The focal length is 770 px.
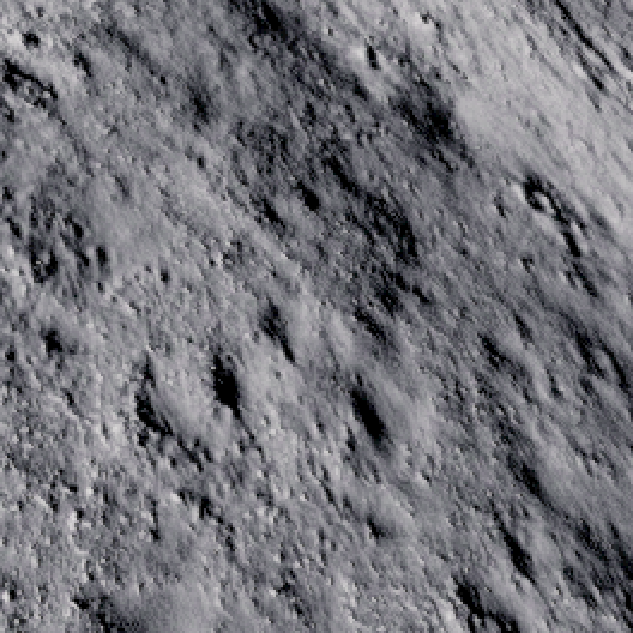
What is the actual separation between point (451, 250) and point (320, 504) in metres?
5.88

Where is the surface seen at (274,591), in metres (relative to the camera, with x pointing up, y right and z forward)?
(-2.65, -0.43, 7.94)

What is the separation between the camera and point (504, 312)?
1281 cm

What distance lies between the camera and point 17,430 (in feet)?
24.7

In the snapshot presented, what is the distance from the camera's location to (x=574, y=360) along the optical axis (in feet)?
42.5

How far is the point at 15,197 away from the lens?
30.0 feet

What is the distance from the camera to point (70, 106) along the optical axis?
10.6 m

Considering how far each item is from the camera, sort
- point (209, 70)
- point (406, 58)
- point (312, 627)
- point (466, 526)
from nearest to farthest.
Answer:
point (312, 627), point (466, 526), point (209, 70), point (406, 58)

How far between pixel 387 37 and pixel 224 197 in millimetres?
8395

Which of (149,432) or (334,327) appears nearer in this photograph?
(149,432)

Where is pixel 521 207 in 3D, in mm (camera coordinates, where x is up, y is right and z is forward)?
(2262, 4088, 15363)

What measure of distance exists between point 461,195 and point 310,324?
5534mm

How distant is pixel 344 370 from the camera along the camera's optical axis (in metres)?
10.2

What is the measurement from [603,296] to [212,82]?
8301 millimetres

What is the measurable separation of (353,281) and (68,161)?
14.4 ft

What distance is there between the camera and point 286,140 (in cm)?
1273

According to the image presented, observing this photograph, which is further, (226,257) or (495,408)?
(495,408)

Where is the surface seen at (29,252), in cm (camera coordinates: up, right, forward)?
(77, -334, 877)

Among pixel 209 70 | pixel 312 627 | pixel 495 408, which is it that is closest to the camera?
pixel 312 627

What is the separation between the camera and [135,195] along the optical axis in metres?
10.2

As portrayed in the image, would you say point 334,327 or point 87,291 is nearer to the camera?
point 87,291

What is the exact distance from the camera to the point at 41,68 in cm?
1092

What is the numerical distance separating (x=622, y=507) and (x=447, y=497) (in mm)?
3131
